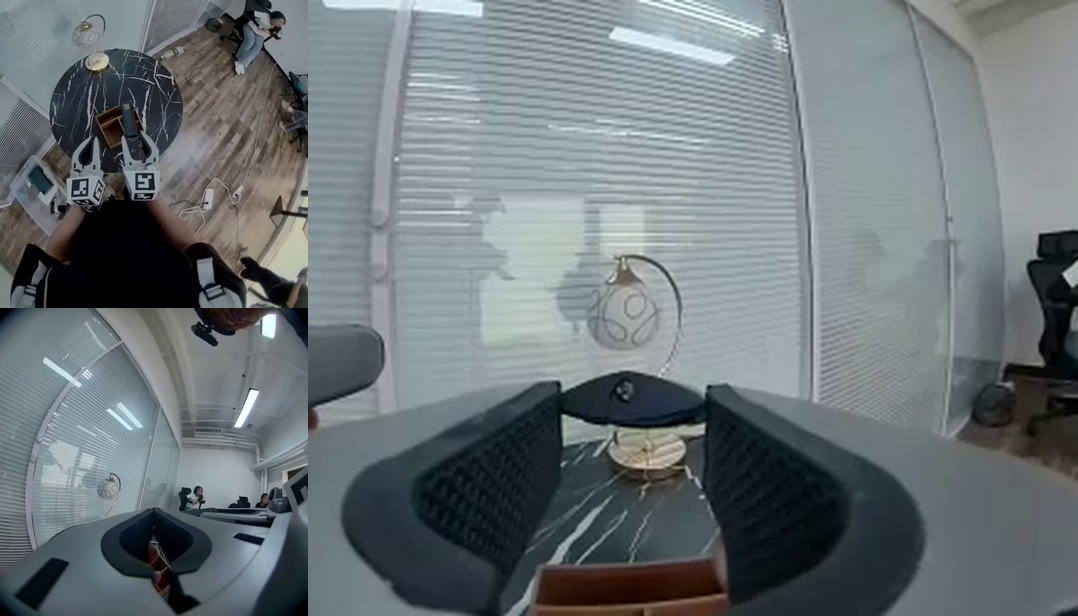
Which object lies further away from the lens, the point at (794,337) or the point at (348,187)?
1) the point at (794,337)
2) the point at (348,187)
1)

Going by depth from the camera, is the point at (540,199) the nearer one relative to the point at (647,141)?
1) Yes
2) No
1)

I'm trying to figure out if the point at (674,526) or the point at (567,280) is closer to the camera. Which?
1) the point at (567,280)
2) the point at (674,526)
2)

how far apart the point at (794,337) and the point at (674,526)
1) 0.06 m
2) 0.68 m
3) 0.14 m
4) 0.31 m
2)

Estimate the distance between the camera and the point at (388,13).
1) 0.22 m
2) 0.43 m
2)

